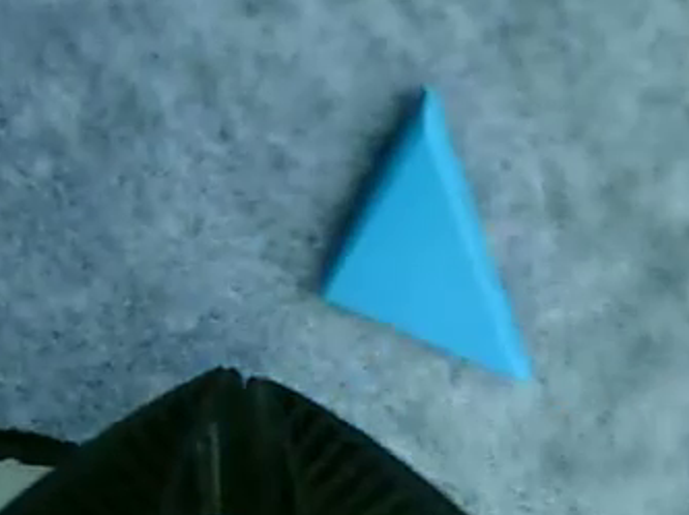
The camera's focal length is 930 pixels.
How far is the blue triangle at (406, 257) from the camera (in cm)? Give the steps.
Physical size ≈ 2.5 cm
Opposite edges: (320, 287), (482, 231)
Size in the image = √((482 - 320)² + (287 - 231)²) = 171 px
Depth = focal length × physical size / size in the image = 930 × 2.5 / 171 = 13.6 cm
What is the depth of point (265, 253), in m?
0.139
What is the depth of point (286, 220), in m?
0.135
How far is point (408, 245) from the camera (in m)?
0.133
